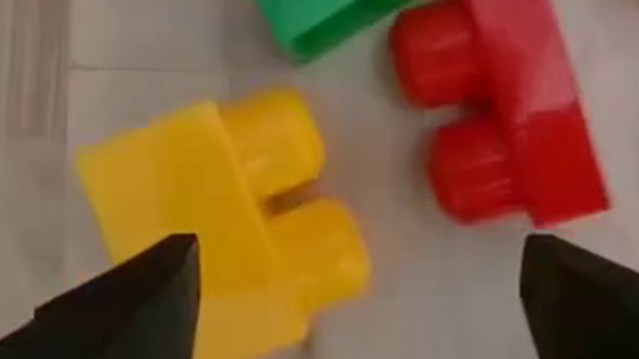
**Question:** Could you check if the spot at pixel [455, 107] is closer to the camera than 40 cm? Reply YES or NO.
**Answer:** YES

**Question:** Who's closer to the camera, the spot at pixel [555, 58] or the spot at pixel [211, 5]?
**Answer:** spot at pixel [555, 58]

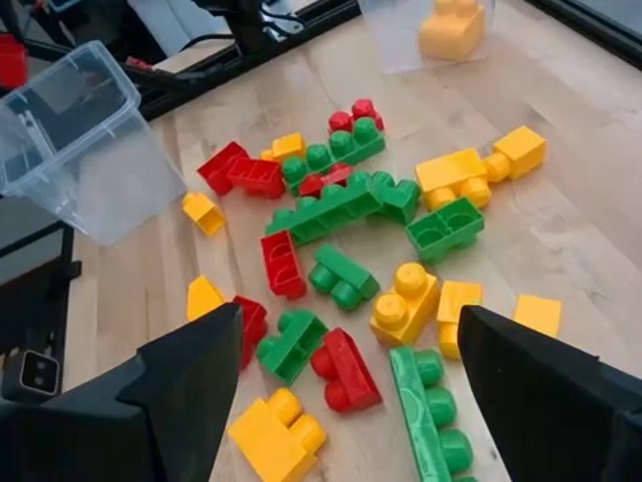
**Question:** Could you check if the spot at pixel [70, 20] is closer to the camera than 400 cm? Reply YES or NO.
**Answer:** YES

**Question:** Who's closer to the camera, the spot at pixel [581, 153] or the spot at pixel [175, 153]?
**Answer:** spot at pixel [581, 153]

